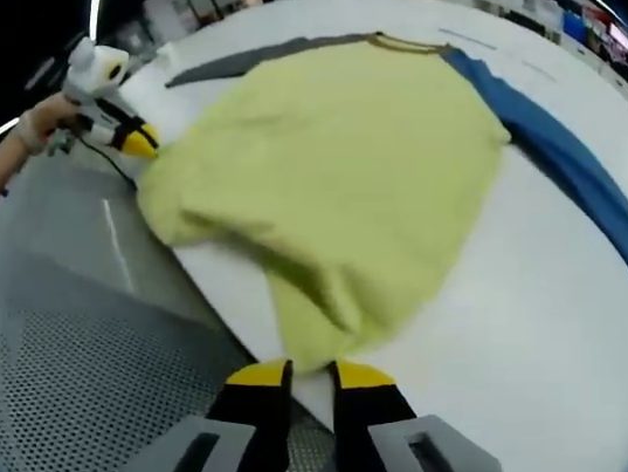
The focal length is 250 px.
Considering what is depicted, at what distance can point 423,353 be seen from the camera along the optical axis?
0.106 metres

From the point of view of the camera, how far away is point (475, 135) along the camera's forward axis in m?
0.160

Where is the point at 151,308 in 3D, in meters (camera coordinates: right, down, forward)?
(-0.129, 0.055, 0.160)

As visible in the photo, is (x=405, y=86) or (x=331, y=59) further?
(x=331, y=59)

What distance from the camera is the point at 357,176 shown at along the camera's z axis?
0.162m

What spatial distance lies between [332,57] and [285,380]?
359 millimetres

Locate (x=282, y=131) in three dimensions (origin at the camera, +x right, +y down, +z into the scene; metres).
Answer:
(-0.028, -0.092, 0.205)

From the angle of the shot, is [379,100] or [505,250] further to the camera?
[379,100]

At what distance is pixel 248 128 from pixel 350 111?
9.8 centimetres

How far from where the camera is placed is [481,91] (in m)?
0.189

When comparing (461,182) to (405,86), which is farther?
(405,86)

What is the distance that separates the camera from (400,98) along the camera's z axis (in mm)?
199

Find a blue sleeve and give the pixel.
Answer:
[580,183]

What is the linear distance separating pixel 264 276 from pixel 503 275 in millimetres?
144

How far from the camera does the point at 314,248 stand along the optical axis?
5.14 inches

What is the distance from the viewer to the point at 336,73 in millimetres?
248

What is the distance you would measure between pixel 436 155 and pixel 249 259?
15.0cm

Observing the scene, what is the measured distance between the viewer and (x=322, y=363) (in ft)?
0.372
